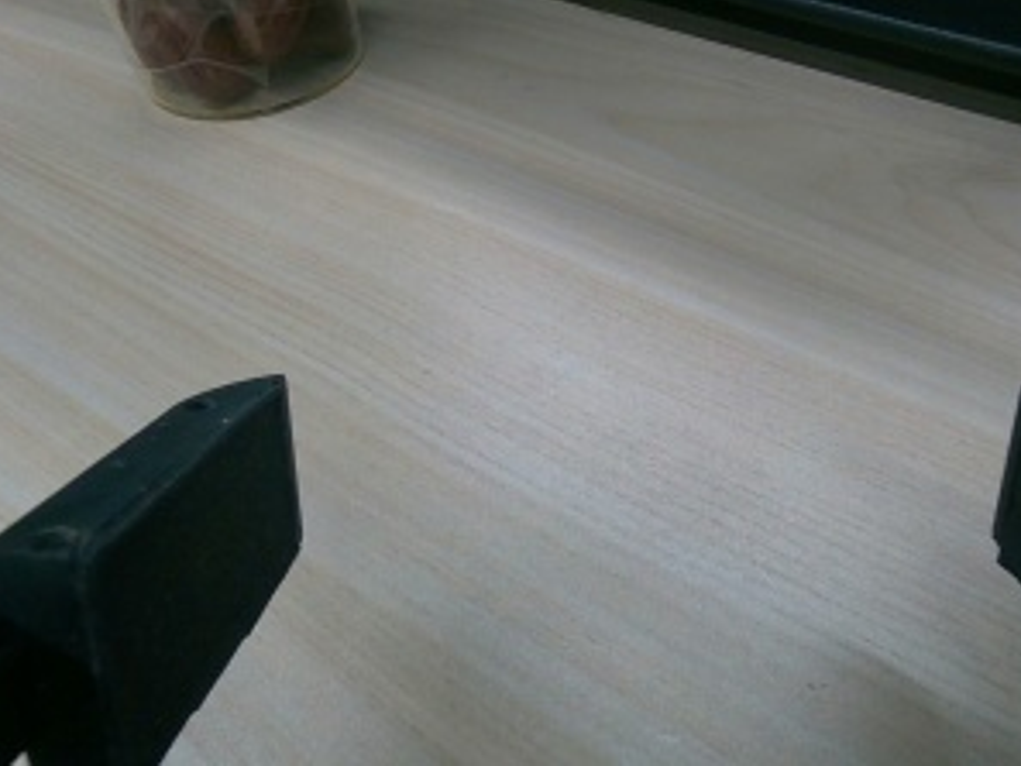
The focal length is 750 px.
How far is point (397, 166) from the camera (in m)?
0.19
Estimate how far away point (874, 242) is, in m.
0.17
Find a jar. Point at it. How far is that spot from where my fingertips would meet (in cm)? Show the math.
Where the fingertips would meet: at (635, 396), depth ≈ 11.2 cm
Jar: at (232, 12), depth ≈ 18.6 cm
Ahead = object depth − fingertip depth = 18.6 − 11.2 = 7.4 cm
Right of the fingertips ≈ -9.5 cm
Down from the fingertips ≈ -9.2 cm
Total distance = √(ahead² + right² + down²) = √(7.4² + (-9.5)² + (-9.2)²) = 15.2 cm
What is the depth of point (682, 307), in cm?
15.6
